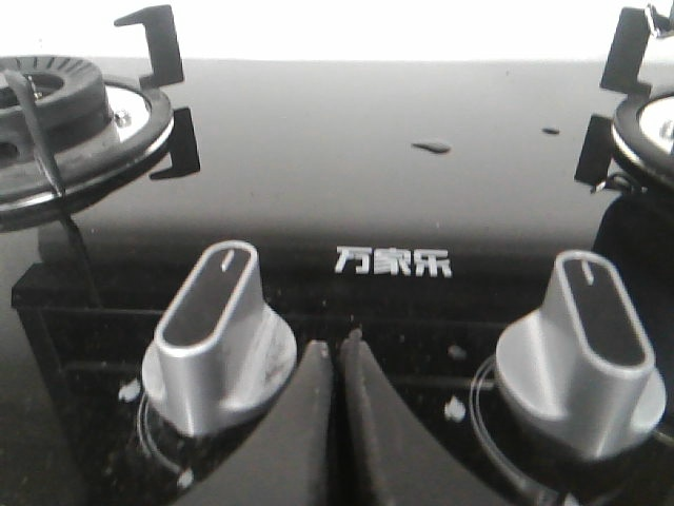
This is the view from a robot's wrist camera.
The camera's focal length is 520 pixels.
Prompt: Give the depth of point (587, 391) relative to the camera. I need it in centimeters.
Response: 12.2 cm.

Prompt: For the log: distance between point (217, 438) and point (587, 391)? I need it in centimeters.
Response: 9.5 cm.

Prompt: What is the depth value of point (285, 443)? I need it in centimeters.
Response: 7.3 cm.

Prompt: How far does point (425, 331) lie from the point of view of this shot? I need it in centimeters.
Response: 18.0 cm.

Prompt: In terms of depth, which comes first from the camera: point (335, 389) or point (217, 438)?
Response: Point (335, 389).

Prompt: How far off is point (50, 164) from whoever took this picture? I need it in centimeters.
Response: 24.6 cm.

